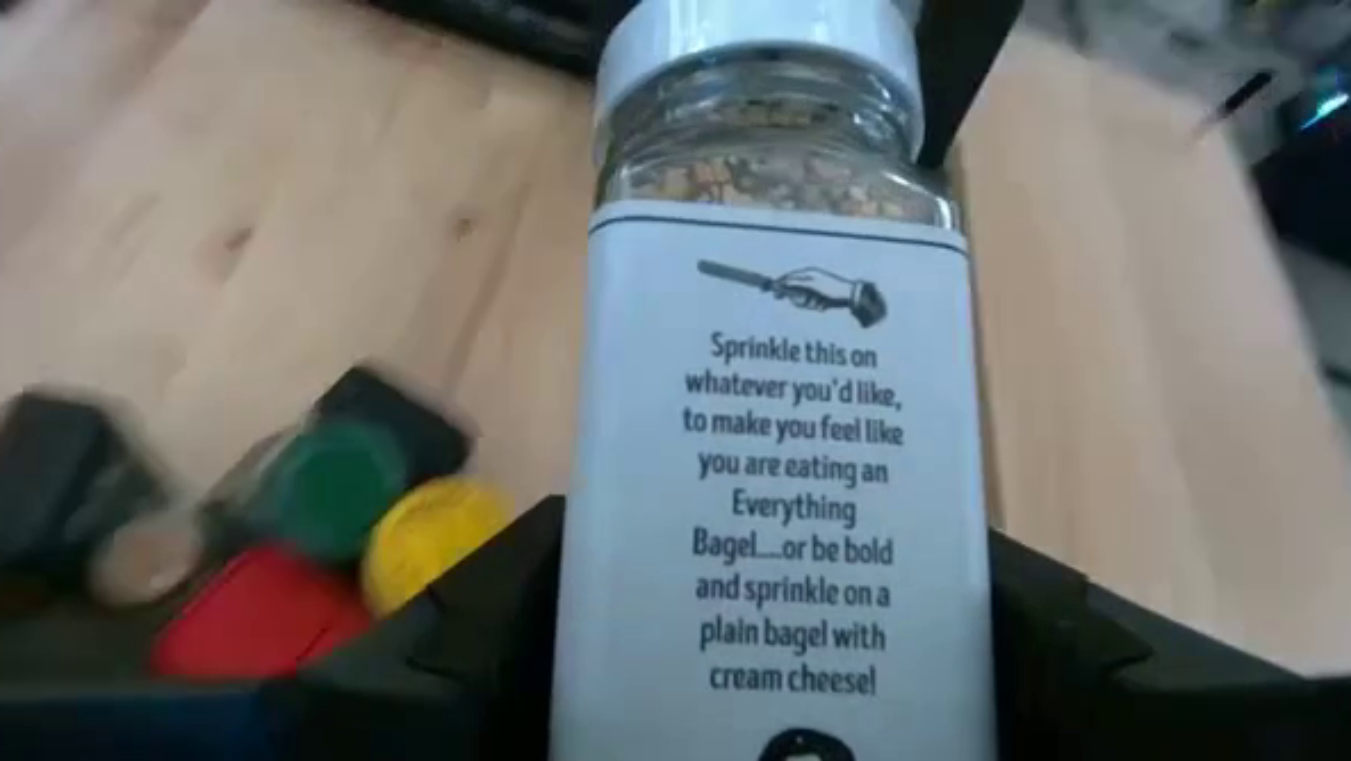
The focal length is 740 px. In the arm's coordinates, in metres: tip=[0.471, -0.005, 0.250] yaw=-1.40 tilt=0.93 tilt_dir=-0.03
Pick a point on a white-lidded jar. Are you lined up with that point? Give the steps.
White-lidded jar: at (775, 693)
Spot straight below the gripper: (729, 532)
Offset right in the image ≈ -0.008 m (measured in the arm's xy plane; from this camera angle, the point appears right of the landing spot)
Offset up in the image ≈ -0.028 m
Image right, in the arm's axes = (cos(yaw), sin(yaw)) = (cos(-1.40), sin(-1.40)) = (0.170, -0.985)
Image up, in the arm's axes = (-sin(yaw), cos(yaw)) = (0.985, 0.170)
Move = offset right × image right + offset up × image up = -0.008 × (0.170, -0.985) + (-0.028) × (0.985, 0.170) = (-0.029, 0.003) m
New position = tip + move = (0.471, -0.005) + (-0.029, 0.003) = (0.442, -0.002) m
Length of the move = √((-0.029)² + 0.003²) = 0.029 m
Lined up (within 0.02 m)? 0.029 ≥ 0.02, so no
